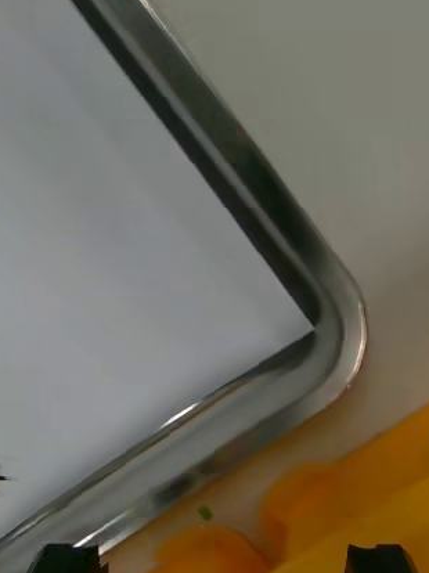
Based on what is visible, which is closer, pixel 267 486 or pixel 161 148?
pixel 161 148

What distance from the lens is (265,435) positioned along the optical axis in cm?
21.9

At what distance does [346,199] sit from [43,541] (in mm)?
205

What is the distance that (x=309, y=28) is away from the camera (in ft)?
0.69

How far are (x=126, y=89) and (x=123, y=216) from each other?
50mm

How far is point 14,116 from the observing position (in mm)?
222

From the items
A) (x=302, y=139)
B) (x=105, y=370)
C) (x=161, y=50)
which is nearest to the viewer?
(x=161, y=50)

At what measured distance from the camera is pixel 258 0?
0.687 ft

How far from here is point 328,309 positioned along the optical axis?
0.22 m

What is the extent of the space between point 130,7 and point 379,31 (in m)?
0.10

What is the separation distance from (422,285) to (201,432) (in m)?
0.11

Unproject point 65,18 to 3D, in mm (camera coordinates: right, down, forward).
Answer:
(-57, -103, 212)

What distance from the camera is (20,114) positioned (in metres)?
0.22

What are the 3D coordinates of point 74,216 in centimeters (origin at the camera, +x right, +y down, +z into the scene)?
(-5.9, -2.9, 23.0)

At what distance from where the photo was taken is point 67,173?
0.741 ft

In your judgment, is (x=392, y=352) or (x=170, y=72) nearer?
(x=170, y=72)

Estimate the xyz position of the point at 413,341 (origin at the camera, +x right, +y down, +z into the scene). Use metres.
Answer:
(0.087, 0.024, 0.237)

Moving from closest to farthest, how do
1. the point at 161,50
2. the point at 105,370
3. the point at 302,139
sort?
the point at 161,50 < the point at 302,139 < the point at 105,370

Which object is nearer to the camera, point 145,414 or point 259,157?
point 259,157

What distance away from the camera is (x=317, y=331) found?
0.731 feet

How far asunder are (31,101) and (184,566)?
0.718 ft

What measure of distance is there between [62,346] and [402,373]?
151mm

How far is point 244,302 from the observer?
0.23 metres
